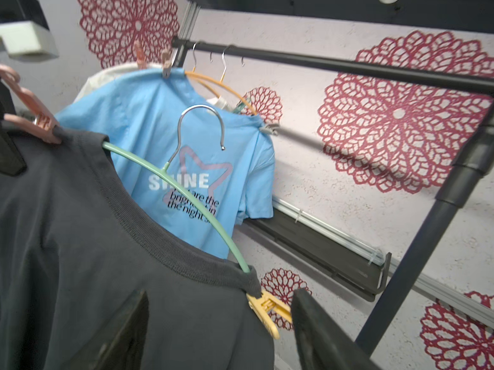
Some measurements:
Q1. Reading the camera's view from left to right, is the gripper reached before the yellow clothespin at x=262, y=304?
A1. yes

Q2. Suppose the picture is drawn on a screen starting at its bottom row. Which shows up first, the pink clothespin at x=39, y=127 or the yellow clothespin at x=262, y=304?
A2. the yellow clothespin

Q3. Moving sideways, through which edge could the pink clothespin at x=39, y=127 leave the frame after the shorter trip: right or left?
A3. left

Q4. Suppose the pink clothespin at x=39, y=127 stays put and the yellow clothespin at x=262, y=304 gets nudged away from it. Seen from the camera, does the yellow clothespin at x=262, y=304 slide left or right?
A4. right

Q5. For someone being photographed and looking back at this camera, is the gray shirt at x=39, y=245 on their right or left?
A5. right

